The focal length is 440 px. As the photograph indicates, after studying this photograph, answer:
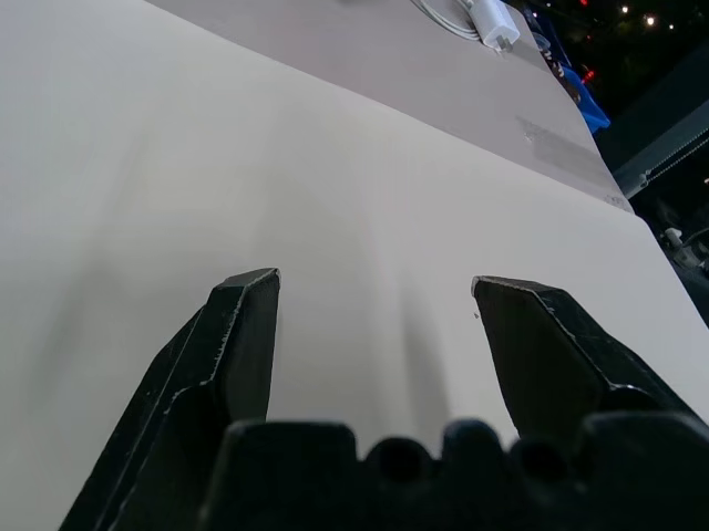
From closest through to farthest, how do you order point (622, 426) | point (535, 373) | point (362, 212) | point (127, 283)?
point (622, 426) → point (535, 373) → point (127, 283) → point (362, 212)

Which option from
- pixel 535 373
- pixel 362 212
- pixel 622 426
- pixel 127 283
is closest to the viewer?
pixel 622 426

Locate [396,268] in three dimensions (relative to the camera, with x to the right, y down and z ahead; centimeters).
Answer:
(1.7, 0.1, 15.6)

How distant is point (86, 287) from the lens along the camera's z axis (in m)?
0.105

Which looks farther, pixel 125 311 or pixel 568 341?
pixel 125 311

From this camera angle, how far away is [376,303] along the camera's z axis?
14.2 cm

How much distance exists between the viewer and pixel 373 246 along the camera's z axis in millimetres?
157

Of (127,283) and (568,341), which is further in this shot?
(127,283)

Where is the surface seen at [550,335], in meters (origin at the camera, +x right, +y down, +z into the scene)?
(0.033, 0.012, 0.072)

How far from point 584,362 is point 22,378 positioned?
0.344 feet

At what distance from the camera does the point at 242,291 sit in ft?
0.259

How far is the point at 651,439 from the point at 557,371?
18mm

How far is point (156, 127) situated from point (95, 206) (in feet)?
0.131

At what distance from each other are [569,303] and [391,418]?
0.203 ft

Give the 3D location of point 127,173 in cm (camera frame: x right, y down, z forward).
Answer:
(-6.6, -2.7, 13.0)

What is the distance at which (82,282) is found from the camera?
10.5 centimetres

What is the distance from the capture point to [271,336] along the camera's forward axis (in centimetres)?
9.3

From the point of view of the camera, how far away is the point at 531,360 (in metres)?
0.079

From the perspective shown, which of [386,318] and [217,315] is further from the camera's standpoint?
[386,318]

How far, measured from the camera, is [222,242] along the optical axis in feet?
0.425

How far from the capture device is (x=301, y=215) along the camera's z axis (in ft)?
0.495
